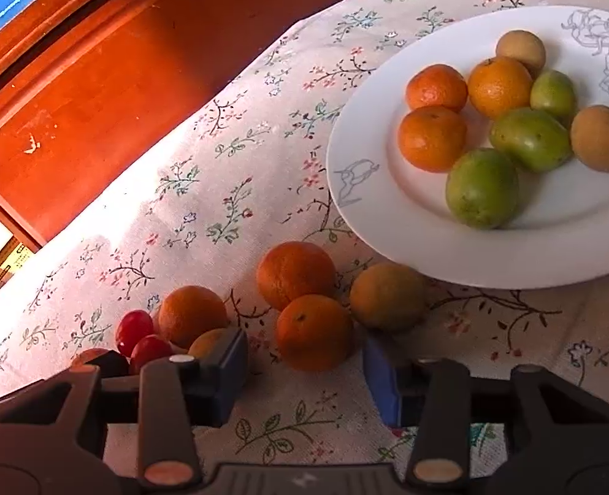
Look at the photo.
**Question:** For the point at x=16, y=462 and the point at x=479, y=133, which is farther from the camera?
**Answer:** point at x=479, y=133

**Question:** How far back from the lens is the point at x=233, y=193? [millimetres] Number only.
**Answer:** 283

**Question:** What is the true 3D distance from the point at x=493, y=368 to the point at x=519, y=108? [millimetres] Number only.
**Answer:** 109

